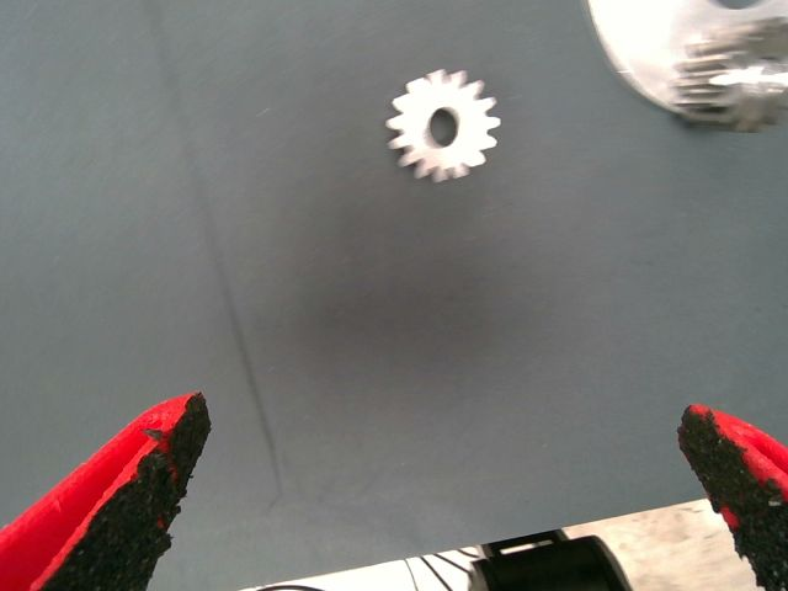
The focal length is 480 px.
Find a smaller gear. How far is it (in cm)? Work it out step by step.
Position in the image: (438, 91)
Edge pixels: (430, 74), (455, 178)
Apparent size = sqrt((455 - 430)**2 + (178 - 74)**2) = 107 px
True size ~ 4.3 cm
Depth = focal length * true size / apparent size = 480 * 4.3 / 107 = 19.3 cm
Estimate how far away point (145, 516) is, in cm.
7.5
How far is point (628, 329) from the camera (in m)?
0.28
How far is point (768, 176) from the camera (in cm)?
25.6
